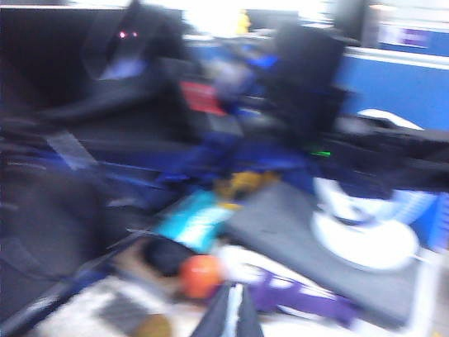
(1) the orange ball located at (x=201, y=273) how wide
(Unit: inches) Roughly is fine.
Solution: About 3 inches.
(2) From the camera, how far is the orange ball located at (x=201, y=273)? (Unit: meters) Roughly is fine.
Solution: About 0.70 meters.
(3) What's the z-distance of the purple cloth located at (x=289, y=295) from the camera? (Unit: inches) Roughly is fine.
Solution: About 27 inches.
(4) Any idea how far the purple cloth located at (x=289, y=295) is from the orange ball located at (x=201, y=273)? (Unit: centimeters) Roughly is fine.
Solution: About 17 centimeters.
